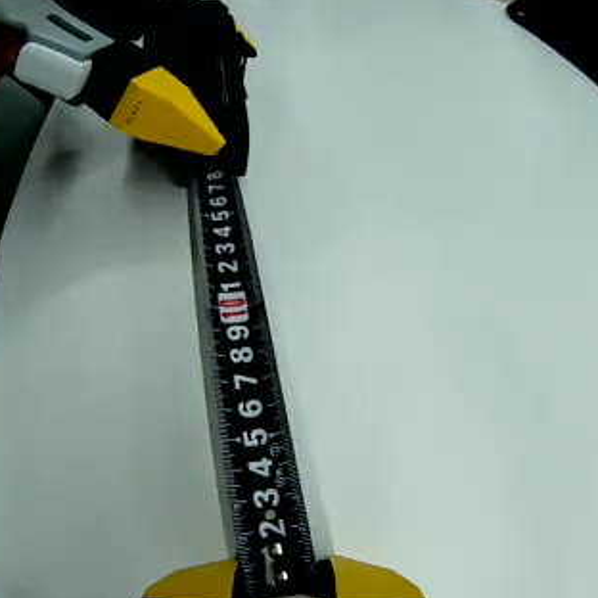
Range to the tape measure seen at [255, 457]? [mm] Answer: 122 mm
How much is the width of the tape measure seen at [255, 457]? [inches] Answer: 1.0 in
